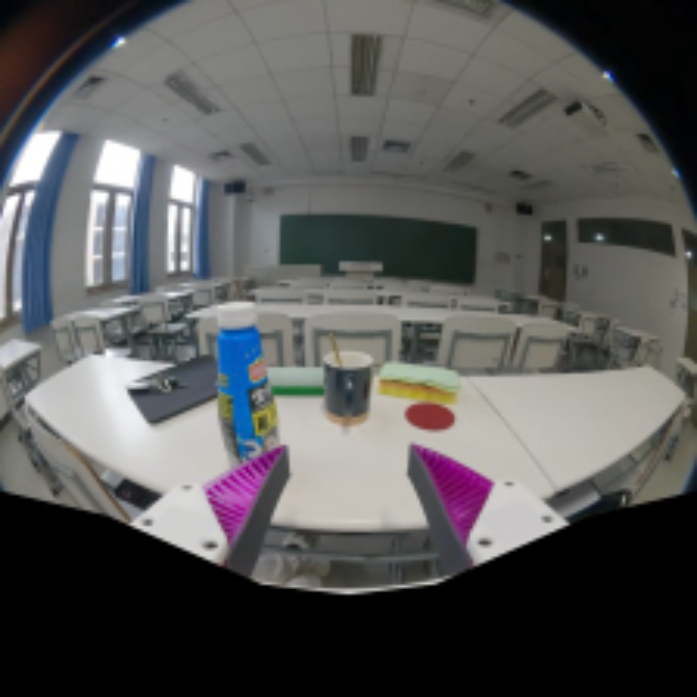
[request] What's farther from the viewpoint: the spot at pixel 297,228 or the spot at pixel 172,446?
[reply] The spot at pixel 297,228.
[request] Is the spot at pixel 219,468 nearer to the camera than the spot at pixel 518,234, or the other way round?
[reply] The spot at pixel 219,468.
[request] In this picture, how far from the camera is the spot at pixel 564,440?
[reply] Around 0.34 m.
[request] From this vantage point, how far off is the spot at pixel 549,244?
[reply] Around 5.69 m.
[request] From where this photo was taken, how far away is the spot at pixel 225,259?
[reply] Around 5.62 m.
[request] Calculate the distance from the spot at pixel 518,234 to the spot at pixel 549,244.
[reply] Around 1.14 m.
